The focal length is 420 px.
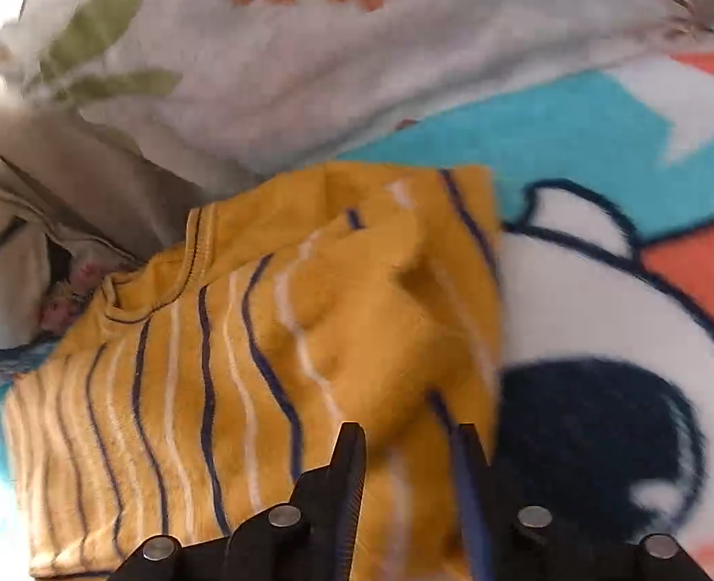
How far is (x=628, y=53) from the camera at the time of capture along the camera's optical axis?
174 millimetres

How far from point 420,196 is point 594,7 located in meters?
0.15

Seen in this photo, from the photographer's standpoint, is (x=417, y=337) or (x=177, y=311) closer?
(x=417, y=337)

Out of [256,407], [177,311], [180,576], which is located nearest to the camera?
[180,576]

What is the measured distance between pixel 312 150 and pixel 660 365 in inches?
7.97

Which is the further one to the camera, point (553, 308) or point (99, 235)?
point (99, 235)

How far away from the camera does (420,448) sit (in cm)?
12.1

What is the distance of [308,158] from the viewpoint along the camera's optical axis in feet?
0.77

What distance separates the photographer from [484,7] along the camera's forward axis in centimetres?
16.2

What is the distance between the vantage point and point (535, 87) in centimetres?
19.3

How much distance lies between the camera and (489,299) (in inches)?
5.73

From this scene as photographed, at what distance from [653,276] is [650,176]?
50 millimetres

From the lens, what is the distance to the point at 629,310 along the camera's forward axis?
5.03 inches

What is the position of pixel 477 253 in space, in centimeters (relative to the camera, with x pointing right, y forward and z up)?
(4.5, 15.4, 1.4)

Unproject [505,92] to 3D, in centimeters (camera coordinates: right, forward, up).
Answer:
(7.7, 20.1, 10.9)

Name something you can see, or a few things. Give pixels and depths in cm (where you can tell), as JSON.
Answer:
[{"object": "floral cloth", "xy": [414, 4], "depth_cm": 16.0}, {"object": "shirt", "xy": [195, 402]}]

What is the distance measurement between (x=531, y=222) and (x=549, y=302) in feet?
0.12

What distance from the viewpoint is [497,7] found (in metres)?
0.16
